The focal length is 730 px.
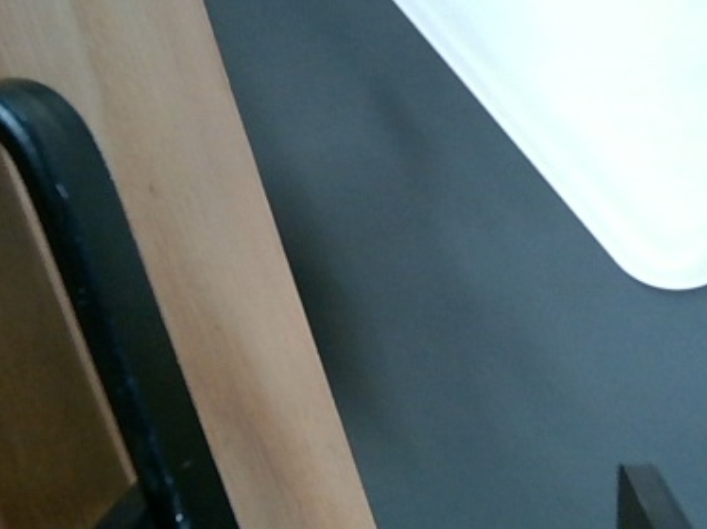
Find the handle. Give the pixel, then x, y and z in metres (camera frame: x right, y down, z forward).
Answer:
(110,320), at (-0.038, 0.009, 0.120)

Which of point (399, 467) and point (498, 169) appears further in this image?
point (399, 467)

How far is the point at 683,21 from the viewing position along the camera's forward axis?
12.04 inches

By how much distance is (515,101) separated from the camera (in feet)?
1.143

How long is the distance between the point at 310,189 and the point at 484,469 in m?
0.191

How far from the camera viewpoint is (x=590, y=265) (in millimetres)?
361

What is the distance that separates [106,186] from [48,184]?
0.010 m

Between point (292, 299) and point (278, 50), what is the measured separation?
0.208 meters

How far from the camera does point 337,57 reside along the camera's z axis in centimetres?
38.6

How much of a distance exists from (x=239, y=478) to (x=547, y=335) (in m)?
0.232

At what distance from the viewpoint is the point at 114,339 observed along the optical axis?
4.73 inches

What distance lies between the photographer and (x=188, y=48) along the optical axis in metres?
0.218

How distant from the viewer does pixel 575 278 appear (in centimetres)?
36.7

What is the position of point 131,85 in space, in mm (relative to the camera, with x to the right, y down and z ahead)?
(-56, -46, 192)

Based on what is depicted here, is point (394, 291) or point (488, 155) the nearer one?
point (488, 155)

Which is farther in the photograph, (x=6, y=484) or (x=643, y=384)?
(x=643, y=384)

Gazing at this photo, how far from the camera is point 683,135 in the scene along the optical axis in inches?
12.61

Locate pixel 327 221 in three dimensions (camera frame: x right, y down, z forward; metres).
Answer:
(-0.014, -0.024, 0.419)
